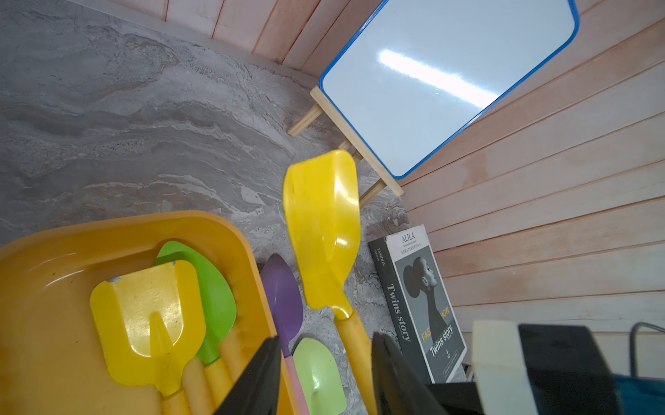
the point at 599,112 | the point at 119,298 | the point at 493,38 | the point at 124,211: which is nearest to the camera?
the point at 119,298

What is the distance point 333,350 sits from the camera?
328 mm

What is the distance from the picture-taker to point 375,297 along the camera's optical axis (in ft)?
1.363

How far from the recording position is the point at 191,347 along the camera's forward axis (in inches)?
8.06

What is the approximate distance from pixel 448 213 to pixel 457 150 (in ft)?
0.466

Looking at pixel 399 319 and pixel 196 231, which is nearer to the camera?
pixel 196 231

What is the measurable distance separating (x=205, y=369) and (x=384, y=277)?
0.306 m

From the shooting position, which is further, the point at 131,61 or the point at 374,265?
the point at 374,265

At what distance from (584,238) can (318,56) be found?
60.8cm

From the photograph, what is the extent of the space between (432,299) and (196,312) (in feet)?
1.405

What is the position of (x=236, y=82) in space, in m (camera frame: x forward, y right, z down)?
(0.346, -0.133, -0.180)

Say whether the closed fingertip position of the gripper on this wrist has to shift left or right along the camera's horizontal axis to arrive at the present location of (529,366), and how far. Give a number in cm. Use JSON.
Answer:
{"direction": "right", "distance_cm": 9.0}

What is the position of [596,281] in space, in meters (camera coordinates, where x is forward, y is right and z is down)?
(0.433, 0.505, 0.121)

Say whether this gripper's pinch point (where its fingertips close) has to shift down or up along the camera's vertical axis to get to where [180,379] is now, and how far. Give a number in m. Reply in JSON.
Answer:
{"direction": "down", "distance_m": 0.083}

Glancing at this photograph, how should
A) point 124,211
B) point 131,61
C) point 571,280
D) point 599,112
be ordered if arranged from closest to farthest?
point 124,211 < point 131,61 < point 599,112 < point 571,280

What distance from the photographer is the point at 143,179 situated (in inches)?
9.16

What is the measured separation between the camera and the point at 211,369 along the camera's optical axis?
0.692 ft

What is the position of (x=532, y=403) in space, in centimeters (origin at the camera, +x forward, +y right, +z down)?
(9.4, 8.3, 7.2)

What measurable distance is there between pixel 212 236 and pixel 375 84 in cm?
28.7

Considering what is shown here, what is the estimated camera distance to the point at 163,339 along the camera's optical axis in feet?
0.634

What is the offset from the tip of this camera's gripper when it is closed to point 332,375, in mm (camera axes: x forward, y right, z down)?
(208, 8, 149)

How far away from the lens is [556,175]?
44.8 cm

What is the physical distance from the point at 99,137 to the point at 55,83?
5.3 centimetres

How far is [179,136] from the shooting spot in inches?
10.55

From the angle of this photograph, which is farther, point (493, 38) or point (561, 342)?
point (493, 38)

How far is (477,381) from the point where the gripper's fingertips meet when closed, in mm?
77

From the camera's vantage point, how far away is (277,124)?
1.241 feet
